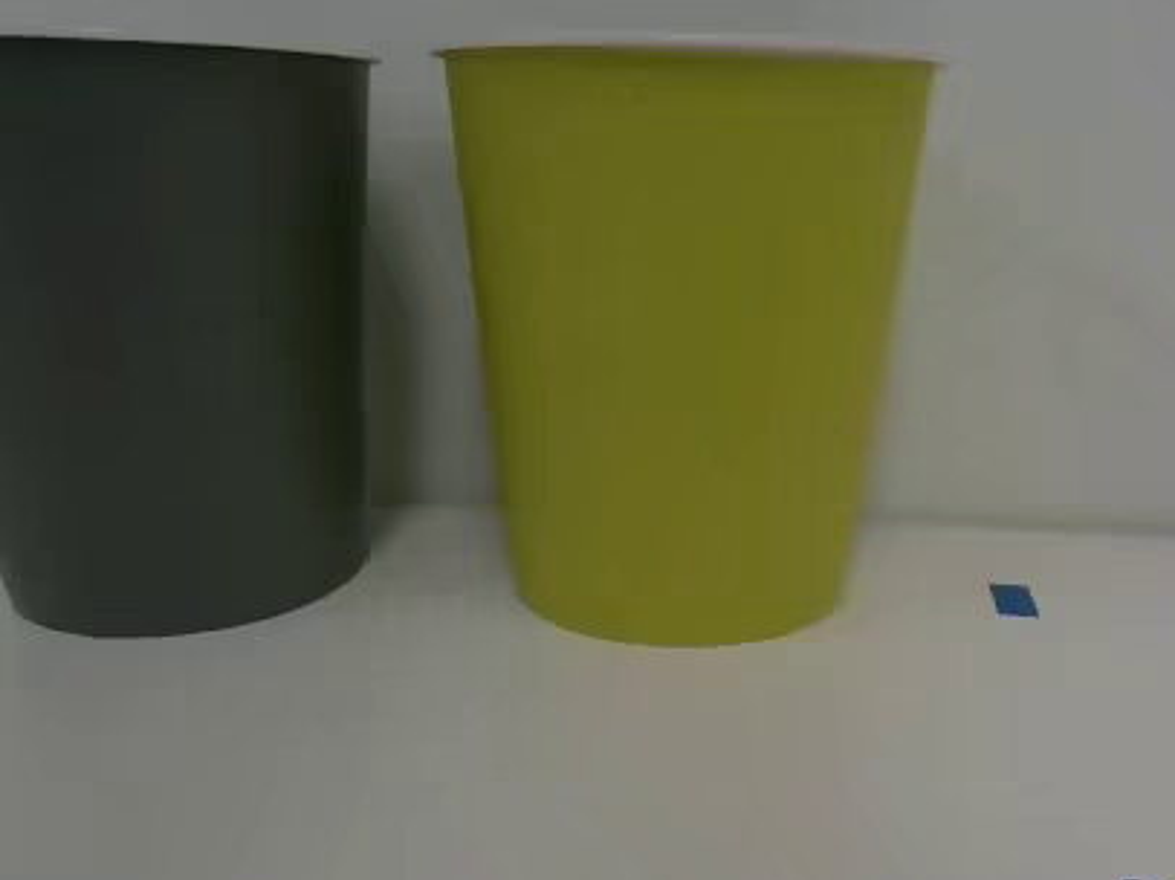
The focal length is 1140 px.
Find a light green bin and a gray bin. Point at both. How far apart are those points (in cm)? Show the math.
Light green bin: at (698, 334), depth: about 41.9 cm
Gray bin: at (183, 334), depth: about 42.5 cm
Difference across the image: about 19.4 cm
Depth difference = 42.5 - 41.9 = 0.6 cm
Straight-line distance = sqrt(difference across the image^2 + depth difference^2) = sqrt(19.4^2 + 0.6^2) = 19.4 cm
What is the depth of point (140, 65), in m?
0.372
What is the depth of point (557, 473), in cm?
46.1
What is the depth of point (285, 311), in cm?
45.0
